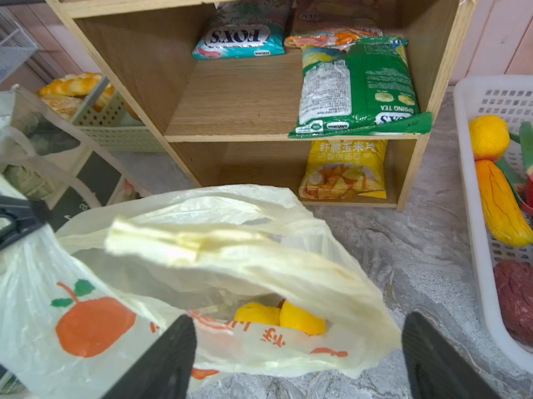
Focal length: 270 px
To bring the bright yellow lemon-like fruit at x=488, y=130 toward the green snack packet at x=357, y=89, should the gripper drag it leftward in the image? yes
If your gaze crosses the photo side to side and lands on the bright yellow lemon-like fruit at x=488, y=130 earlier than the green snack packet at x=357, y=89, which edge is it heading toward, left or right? left
